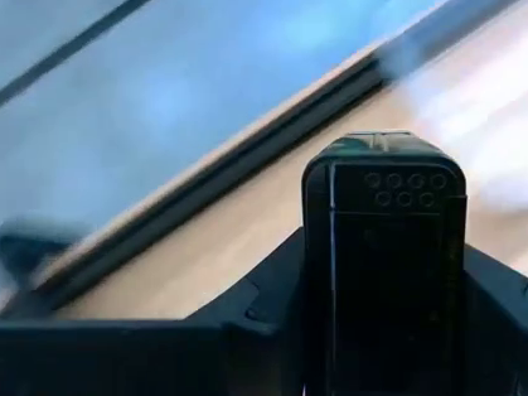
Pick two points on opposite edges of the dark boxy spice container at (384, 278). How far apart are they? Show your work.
Real span: about 3.1 cm
Edges: (304, 266), (463, 266)
Span in pixels = 463 - 304 = 159 px
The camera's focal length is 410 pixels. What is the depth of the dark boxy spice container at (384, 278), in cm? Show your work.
Distance = focal length * real span / span in pixels = 410 * 3.1 / 159 = 8.0 cm
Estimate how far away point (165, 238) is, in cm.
29.7
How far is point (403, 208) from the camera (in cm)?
7.6
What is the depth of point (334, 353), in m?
0.079
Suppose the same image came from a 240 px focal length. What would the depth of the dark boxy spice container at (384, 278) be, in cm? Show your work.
Distance = focal length * real span / span in pixels = 240 * 3.1 / 159 = 4.7 cm
